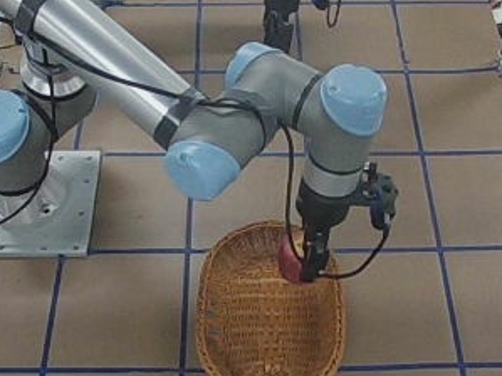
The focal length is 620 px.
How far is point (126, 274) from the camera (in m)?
1.16
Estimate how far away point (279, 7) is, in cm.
127.4
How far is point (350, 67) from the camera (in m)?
1.42
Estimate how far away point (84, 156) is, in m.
1.28
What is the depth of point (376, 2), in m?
1.53
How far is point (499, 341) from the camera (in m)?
1.08
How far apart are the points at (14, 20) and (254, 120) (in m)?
0.28
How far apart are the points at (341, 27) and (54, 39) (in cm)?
99.4
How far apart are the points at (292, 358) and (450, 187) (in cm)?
50.2
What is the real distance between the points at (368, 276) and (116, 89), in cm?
62.9
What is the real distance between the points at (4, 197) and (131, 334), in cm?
35.9
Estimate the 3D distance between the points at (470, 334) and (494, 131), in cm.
49.0
